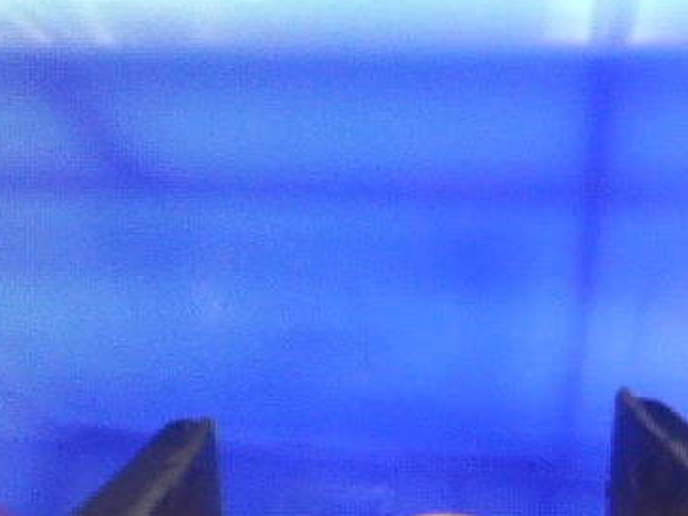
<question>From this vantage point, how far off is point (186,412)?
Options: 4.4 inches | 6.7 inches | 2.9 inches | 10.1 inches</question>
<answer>10.1 inches</answer>
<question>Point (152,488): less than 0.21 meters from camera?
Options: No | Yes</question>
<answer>Yes</answer>
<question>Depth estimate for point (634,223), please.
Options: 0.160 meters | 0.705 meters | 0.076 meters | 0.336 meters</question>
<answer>0.160 meters</answer>
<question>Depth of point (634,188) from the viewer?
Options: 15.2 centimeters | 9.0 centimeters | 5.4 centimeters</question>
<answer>15.2 centimeters</answer>
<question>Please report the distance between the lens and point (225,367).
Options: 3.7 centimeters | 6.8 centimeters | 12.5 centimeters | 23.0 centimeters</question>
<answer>23.0 centimeters</answer>
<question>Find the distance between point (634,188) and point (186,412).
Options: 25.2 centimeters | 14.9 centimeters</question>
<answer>14.9 centimeters</answer>
